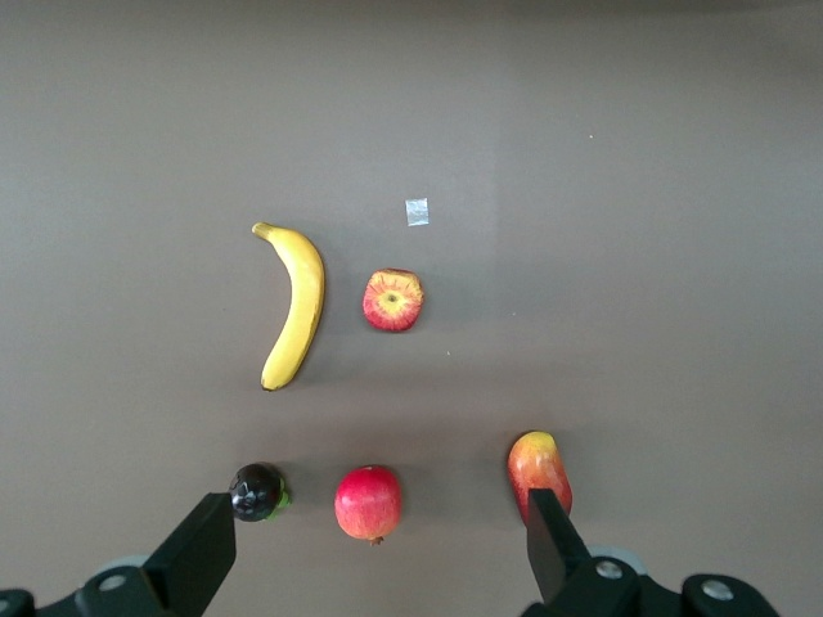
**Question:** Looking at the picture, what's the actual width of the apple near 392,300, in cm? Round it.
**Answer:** approx. 6 centimeters

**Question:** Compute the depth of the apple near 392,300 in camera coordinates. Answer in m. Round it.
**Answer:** approx. 0.53 meters

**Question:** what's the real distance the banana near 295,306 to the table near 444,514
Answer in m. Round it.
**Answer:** approx. 0.31 meters

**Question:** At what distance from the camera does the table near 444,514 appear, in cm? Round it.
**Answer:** approx. 61 centimeters

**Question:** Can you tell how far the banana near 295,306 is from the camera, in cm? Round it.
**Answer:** approx. 55 centimeters

